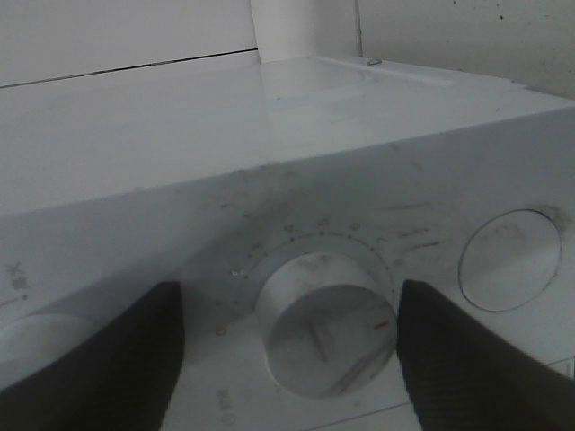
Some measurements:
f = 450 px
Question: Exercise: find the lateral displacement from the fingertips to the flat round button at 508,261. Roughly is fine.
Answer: 69 millimeters to the right.

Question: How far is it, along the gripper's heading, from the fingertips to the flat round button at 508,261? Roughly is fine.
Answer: 22 millimeters.

